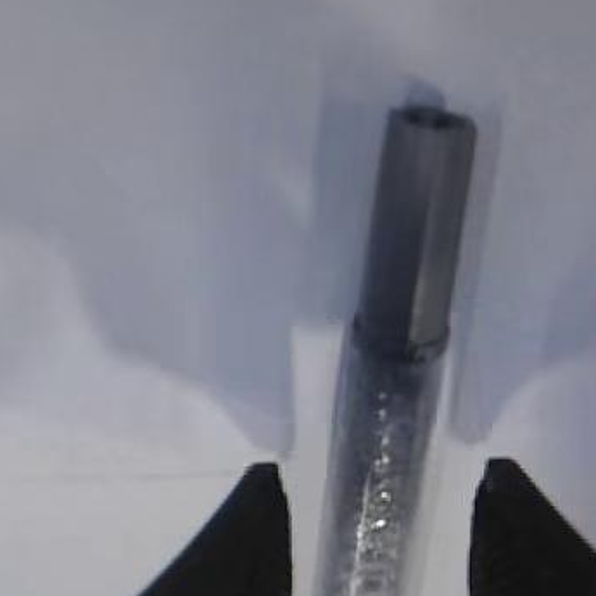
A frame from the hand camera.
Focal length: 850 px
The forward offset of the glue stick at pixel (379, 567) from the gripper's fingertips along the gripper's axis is 0.008 m.
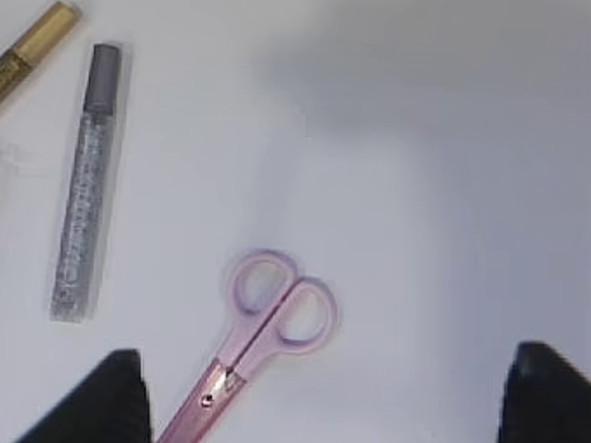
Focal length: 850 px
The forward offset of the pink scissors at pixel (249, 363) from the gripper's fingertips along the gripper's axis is 0.219 m.
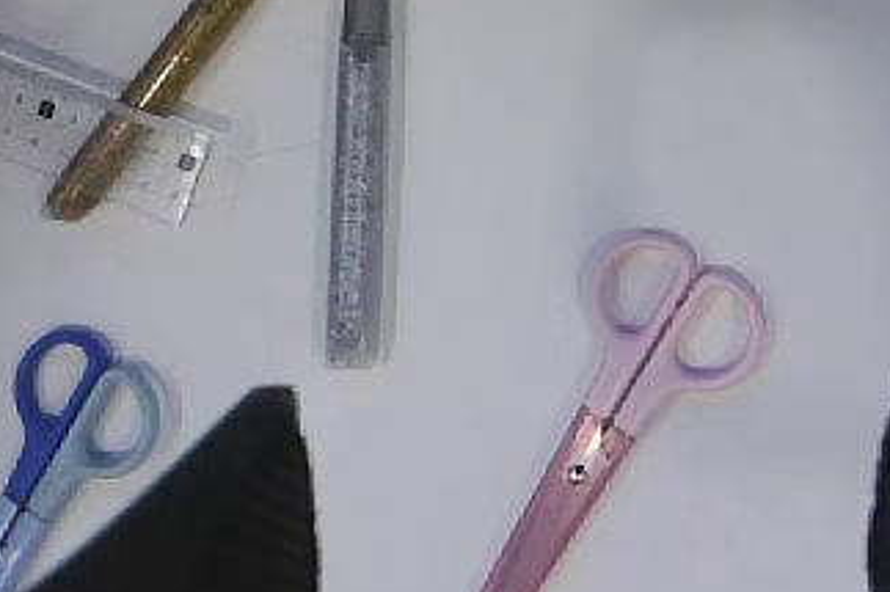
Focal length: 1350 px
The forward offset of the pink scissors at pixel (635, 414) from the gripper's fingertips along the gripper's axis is 0.219 m.
